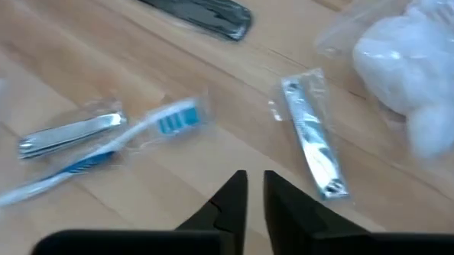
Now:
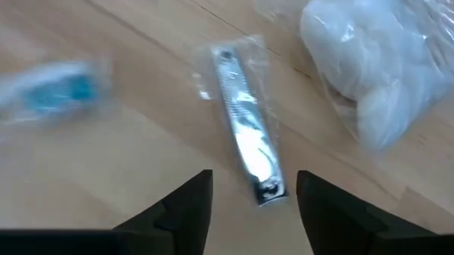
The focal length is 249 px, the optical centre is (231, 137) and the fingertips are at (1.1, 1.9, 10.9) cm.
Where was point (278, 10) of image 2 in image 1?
[334, 48]
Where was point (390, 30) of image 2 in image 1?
[433, 57]
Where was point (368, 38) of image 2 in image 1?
[412, 65]
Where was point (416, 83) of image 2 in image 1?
out of view
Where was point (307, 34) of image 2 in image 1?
[359, 66]
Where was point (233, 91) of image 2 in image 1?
[299, 113]
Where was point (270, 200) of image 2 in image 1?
[333, 197]
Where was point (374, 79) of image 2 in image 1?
[420, 98]
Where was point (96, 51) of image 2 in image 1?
[200, 90]
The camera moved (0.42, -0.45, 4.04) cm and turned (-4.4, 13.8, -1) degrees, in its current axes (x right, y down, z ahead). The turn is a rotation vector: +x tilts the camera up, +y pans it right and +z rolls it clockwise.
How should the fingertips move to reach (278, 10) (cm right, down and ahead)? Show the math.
Same point in image 1: (334, 48)
Lens distortion: small
Without the rotation = (334, 48) rotated by (4.4, -13.8, 1) degrees = (273, 34)
Shift in y = 34 - 10 = 24 px
Pixels from centre = 34 - 137 = -103 px
Depth = (focal length · move down - pixels from centre · move ahead) / shift = (249 · (-0.45) - (-103) · 4.04) / 24 = (-112.05 - (-416.12)) / 24 = 304.07 / 24 = 12.7 cm
Right of the camera = (x - centre x) · depth / focal length = (278 - 231) · 12.7 / 249 = 2.4 cm
Down from the camera = (y - centre y) · depth / focal length = (10 - 137) · 12.7 / 249 = -6.5 cm
From the fingertips = (right, down, depth) - fingertips = (2.4, -6.5, 12.7) - (1.1, 1.9, 10.9) = (1.3, -8.4, 1.8) cm
Between the fingers? no
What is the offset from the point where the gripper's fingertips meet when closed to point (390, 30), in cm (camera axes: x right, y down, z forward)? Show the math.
Same point in image 1: (433, 57)
Lens distortion: small
Without the rotation = (433, 57) rotated by (4.4, -13.8, 1) degrees = (353, 51)
Shift in x = 353 - 390 = -37 px
Pixels from centre = 353 - 231 = 122 px
Depth = (focal length · move right - pixels from centre · move ahead) / shift = (249 · 0.42 - 122 · 4.04) / (-37) = (104.58 - 492.88) / (-37) = -388.3 / (-37) = 10.5 cm
Right of the camera = (x - centre x) · depth / focal length = (390 - 231) · 10.5 / 249 = 6.7 cm
Down from the camera = (y - centre y) · depth / focal length = (30 - 137) · 10.5 / 249 = -4.5 cm
From the fingertips = (right, down, depth) - fingertips = (6.7, -4.5, 10.5) - (1.1, 1.9, 10.9) = (5.6, -6.4, -0.4) cm
Between the fingers? no
